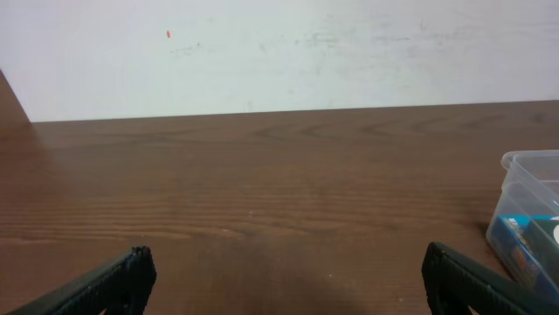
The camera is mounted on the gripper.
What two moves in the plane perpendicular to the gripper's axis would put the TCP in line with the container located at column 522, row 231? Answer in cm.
Right: 21.8 cm / down: 9.8 cm
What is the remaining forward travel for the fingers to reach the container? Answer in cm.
12.8 cm
